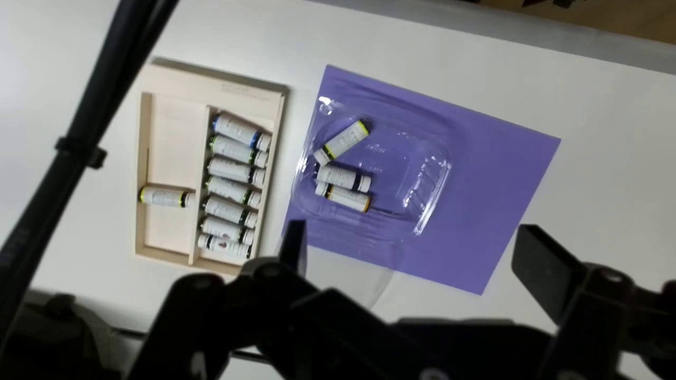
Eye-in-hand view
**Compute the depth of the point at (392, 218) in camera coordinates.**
568 mm

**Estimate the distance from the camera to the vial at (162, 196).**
546 mm

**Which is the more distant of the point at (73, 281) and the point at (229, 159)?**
the point at (73, 281)

